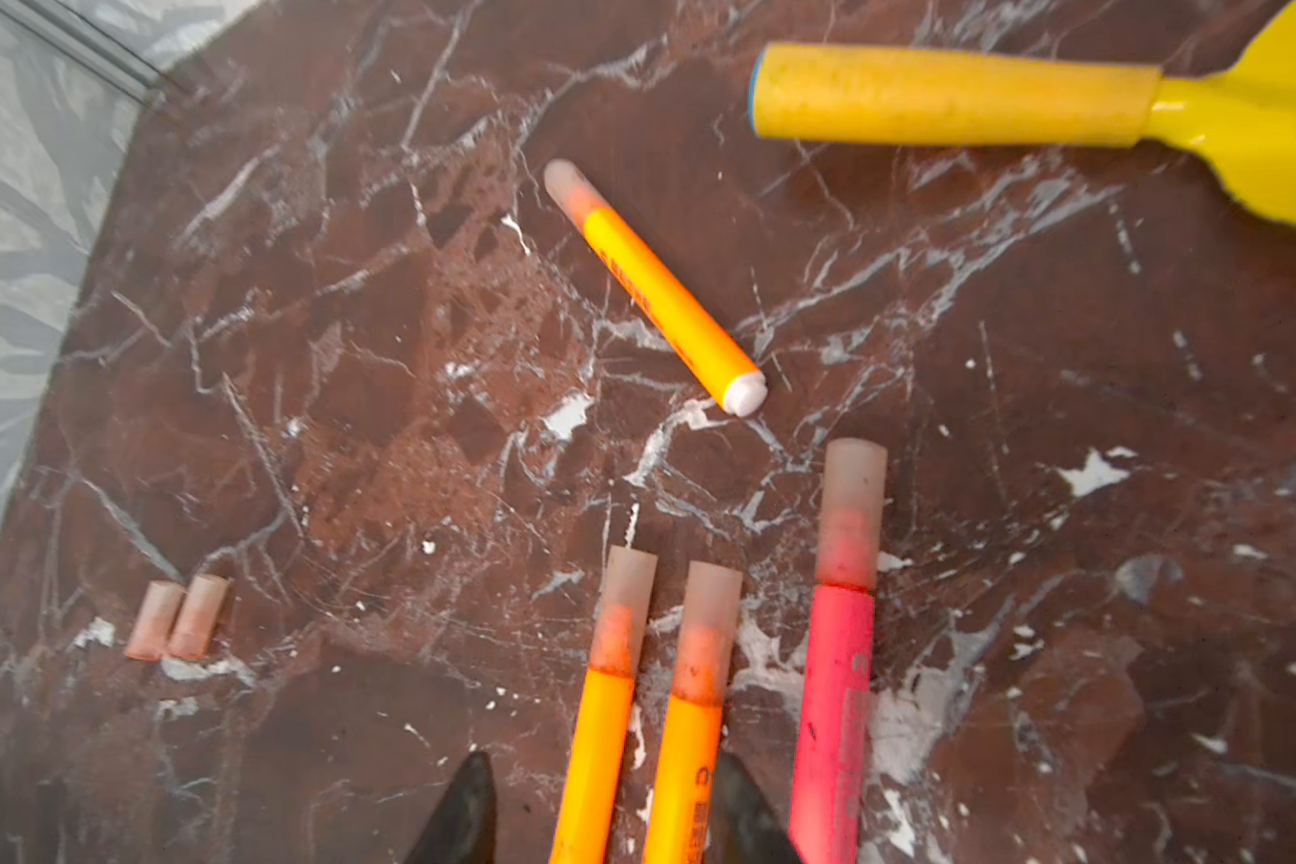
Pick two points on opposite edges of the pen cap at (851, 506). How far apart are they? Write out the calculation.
Physical size ≈ 3.6 cm
Edges: (843, 586), (858, 440)
Apparent size = √((858 − 843)² + (586 − 440)²) = 147 px
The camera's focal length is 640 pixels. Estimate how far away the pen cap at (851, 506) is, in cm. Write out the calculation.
Depth = focal length × physical size / apparent size = 640 × 3.6 / 147 = 15.7 cm
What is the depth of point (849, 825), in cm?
15.3
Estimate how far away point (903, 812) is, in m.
0.156
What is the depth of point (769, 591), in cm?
18.7
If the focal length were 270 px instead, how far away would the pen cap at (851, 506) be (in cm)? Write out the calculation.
Depth = focal length × physical size / apparent size = 270 × 3.6 / 147 = 6.6 cm
